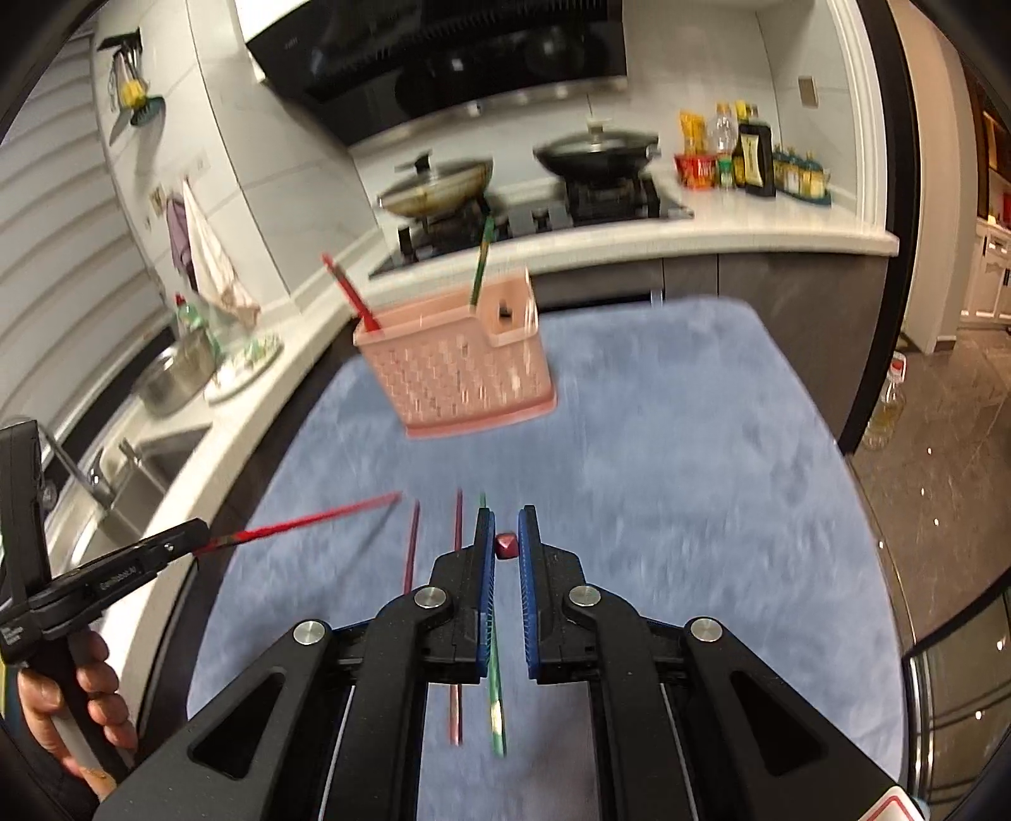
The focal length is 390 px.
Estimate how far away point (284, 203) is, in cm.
74.7
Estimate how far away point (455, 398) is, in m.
0.424
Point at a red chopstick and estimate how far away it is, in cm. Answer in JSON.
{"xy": [356, 300], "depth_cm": 39.8}
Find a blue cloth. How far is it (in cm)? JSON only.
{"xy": [696, 483], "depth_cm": 32.0}
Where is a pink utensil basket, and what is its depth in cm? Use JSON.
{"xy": [454, 366], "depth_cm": 39.0}
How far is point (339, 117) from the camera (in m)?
0.818
